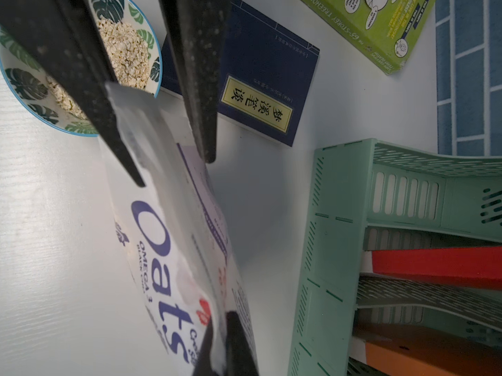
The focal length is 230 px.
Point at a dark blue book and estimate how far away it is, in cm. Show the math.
Position in the image: (269, 60)
Edge pixels: (246, 125), (276, 22)
Size in the image = √((276 − 246)² + (125 − 22)²) = 107 px
Physical size ≈ 13.1 cm
Depth = focal length × physical size / size in the image = 230 × 13.1 / 107 = 28.2 cm
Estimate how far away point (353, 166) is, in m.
0.261
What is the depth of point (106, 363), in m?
0.265
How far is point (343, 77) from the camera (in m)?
0.342
